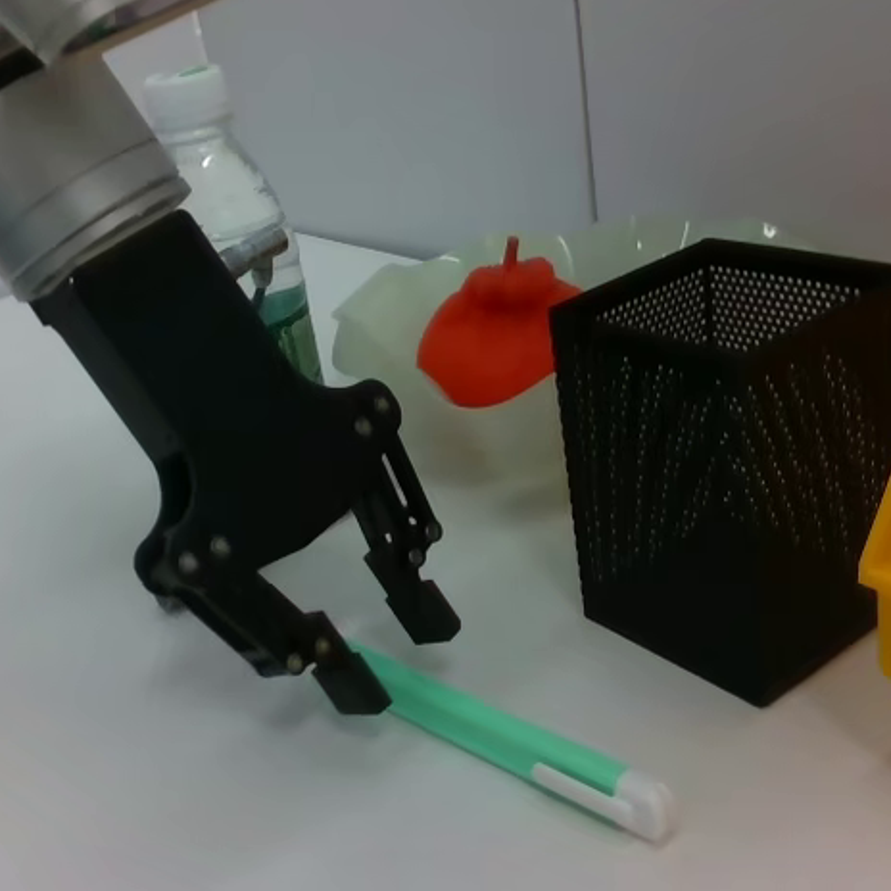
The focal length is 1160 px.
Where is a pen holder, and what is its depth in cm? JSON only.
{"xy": [734, 377], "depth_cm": 28.7}
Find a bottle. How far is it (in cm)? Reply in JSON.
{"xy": [235, 204], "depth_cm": 44.5}
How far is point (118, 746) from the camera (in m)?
0.364
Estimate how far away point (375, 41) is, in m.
0.745
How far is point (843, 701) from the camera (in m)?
0.327
